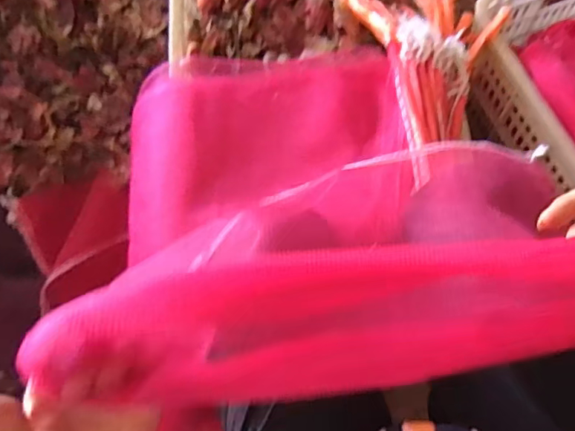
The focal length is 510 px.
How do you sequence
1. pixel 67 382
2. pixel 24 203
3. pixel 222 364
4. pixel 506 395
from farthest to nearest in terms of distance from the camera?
pixel 24 203 → pixel 506 395 → pixel 222 364 → pixel 67 382

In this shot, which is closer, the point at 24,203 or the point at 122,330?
the point at 122,330

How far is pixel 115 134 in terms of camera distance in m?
0.830

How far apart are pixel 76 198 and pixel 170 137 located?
256 millimetres

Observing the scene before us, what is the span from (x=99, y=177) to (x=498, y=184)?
2.047 feet

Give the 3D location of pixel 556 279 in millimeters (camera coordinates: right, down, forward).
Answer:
(186, 44, 333)

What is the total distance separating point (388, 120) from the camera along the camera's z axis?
1.985 feet

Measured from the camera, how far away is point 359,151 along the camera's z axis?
0.602 m

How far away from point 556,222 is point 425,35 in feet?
1.147

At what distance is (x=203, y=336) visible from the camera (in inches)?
13.70

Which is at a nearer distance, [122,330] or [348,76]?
[122,330]

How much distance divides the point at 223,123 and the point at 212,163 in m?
0.050

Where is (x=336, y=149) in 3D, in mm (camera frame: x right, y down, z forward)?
(60, -78, 605)

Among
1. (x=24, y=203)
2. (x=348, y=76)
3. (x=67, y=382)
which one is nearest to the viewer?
(x=67, y=382)

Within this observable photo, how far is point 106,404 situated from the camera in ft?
1.086

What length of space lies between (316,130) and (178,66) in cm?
20.6

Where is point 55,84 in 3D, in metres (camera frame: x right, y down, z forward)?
(-0.344, -0.197, 0.829)

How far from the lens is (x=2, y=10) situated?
811mm

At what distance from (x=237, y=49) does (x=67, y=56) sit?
0.310 meters

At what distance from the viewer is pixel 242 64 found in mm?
693

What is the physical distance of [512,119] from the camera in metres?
0.678

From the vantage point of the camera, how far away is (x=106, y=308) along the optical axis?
314 millimetres

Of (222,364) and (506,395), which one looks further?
(506,395)
